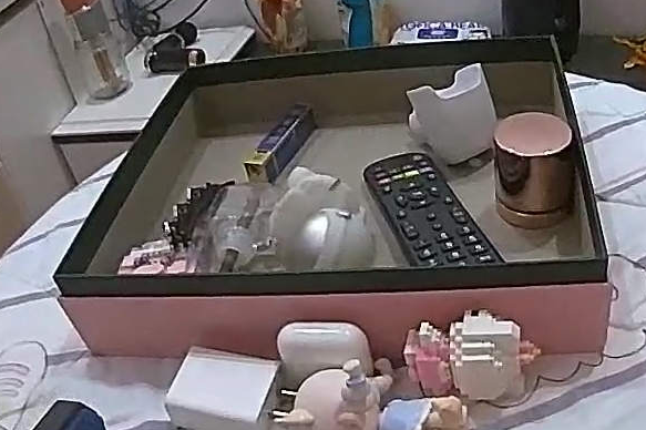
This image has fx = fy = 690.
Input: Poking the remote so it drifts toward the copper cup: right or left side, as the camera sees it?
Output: Left
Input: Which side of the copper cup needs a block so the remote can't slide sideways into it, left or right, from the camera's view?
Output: Left
